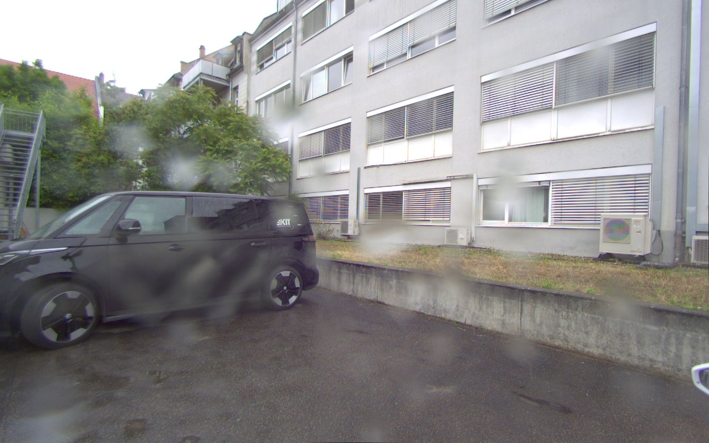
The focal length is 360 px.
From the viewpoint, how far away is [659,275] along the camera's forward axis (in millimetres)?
5813

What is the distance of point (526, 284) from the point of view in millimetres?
4903

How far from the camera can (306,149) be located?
60.5ft

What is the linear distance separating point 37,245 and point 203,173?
13931mm

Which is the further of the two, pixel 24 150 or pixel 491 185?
pixel 24 150

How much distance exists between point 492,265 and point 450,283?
1.53 m

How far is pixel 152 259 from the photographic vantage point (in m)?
4.85

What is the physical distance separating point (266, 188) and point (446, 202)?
1241cm

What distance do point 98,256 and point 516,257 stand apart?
745 cm

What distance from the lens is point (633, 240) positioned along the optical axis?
799 centimetres

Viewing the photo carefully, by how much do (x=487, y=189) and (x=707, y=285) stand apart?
26.0ft

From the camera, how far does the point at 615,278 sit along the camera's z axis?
5.31m

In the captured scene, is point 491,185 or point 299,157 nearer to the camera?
point 491,185

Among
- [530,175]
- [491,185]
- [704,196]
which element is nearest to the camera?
[704,196]

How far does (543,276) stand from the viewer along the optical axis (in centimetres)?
533

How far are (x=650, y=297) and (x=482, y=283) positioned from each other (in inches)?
73.6

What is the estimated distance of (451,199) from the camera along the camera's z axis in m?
11.9

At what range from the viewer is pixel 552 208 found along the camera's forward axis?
31.9 feet

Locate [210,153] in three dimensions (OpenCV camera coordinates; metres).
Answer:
(-5.89, -2.72, 14.63)

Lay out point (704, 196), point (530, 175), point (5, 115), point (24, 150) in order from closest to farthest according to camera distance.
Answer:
point (704, 196) → point (530, 175) → point (24, 150) → point (5, 115)

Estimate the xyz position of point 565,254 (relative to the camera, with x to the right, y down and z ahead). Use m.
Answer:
(5.28, 0.73, 9.20)

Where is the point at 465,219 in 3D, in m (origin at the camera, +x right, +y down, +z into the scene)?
(3.44, -0.13, 11.58)

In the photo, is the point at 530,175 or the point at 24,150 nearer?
the point at 530,175
